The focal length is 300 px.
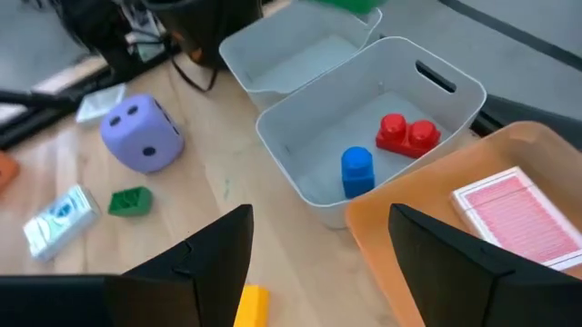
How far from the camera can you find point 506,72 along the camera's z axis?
4.470 feet

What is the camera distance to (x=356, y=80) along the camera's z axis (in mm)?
353

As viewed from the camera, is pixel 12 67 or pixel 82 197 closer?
pixel 82 197

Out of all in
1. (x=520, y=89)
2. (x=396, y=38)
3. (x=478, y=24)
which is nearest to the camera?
(x=396, y=38)

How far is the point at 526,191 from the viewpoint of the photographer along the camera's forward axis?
26.4 cm

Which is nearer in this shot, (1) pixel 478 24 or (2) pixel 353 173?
(2) pixel 353 173

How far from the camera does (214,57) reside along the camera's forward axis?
0.473 metres

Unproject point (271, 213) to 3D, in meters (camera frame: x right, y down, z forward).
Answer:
(-0.025, 0.056, 0.346)

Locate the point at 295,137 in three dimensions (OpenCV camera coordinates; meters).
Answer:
(0.003, -0.035, 0.366)

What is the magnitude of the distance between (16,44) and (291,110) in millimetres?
4135

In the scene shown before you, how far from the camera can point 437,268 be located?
7.6 centimetres

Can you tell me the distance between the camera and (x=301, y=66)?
1.529 ft

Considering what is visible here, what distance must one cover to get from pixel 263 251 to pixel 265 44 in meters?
0.304

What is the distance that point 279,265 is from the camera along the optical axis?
1.020ft

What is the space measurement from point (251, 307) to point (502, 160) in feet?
0.904

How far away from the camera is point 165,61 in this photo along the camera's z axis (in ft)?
1.934

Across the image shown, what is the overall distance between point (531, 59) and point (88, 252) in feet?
5.933

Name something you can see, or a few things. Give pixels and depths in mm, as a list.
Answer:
- blue brick (357,171): 287 mm
- red brick (406,133): 325 mm
- pink card (514,215): 257 mm
- grey bin (350,123): 382 mm
